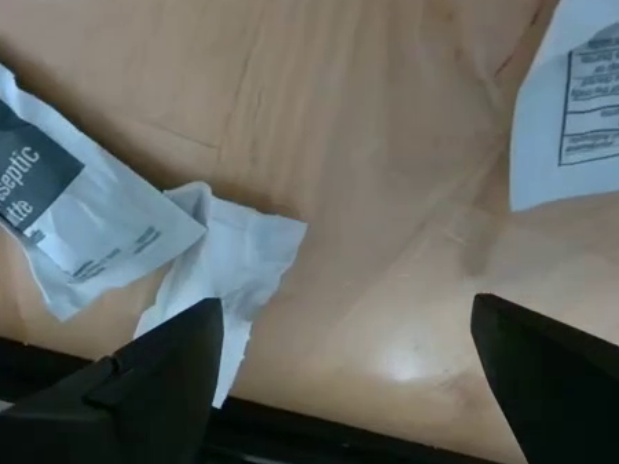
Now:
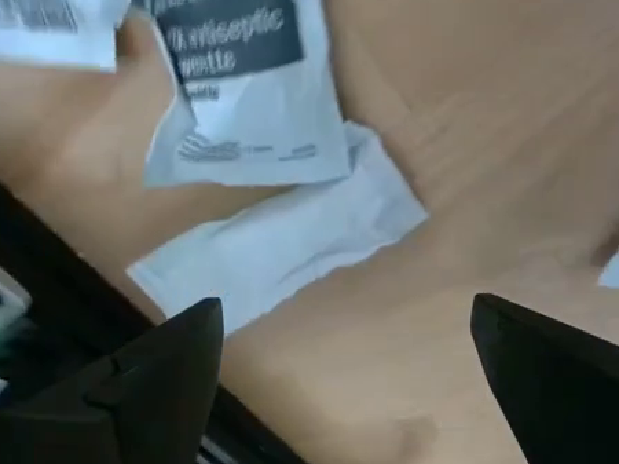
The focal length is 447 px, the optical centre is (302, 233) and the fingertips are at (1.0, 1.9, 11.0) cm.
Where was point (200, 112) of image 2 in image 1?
[46, 250]
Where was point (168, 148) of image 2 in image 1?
[57, 282]
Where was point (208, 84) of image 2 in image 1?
[32, 228]
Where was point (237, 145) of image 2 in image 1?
[93, 262]
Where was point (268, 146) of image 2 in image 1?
[115, 250]
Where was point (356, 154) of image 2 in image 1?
[201, 209]
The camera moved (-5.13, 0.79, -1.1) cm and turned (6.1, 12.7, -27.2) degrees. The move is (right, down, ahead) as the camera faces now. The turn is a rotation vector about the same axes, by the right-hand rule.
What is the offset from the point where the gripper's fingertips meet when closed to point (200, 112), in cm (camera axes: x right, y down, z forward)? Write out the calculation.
Same point in image 1: (46, 250)
Lens distortion: small
Without the rotation = (46, 250) rotated by (-6.1, -12.7, 27.2) degrees = (-88, 138)
Parallax in x = -88 - 200 = -288 px
Pixels from centre = -88 - 302 = -390 px
Depth = (focal length * move right - pixels from centre * move ahead) / parallax = (447 * (-5.13) - (-390) * (-1.1)) / (-288) = (-2293.11 - 429) / (-288) = -2722.11 / (-288) = 9.5 cm
Right of the camera = (x - centre x) * depth / focal length = (200 - 302) * 9.5 / 447 = -2.2 cm
Down from the camera = (y - centre y) * depth / focal length = (112 - 233) * 9.5 / 447 = -2.6 cm
Offset = (right, down, depth) - fingertips = (-2.2, -2.6, 9.5) - (1.0, 1.9, 11.0) = (-3.2, -4.5, -1.5) cm
Between the fingers? no
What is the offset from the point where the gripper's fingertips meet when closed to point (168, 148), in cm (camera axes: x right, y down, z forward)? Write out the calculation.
Same point in image 1: (57, 282)
Lens distortion: small
Without the rotation = (57, 282) rotated by (-6.1, -12.7, 27.2) degrees = (-96, 177)
Parallax in x = -96 - 168 = -264 px
Pixels from centre = -96 - 302 = -398 px
Depth = (focal length * move right - pixels from centre * move ahead) / parallax = (447 * (-5.13) - (-398) * (-1.1)) / (-264) = (-2293.11 - 437.8) / (-264) = -2730.91 / (-264) = 10.3 cm
Right of the camera = (x - centre x) * depth / focal length = (168 - 302) * 10.3 / 447 = -3.1 cm
Down from the camera = (y - centre y) * depth / focal length = (148 - 233) * 10.3 / 447 = -2.0 cm
Offset = (right, down, depth) - fingertips = (-3.1, -2.0, 10.3) - (1.0, 1.9, 11.0) = (-4.1, -3.9, -0.7) cm
Between the fingers? no
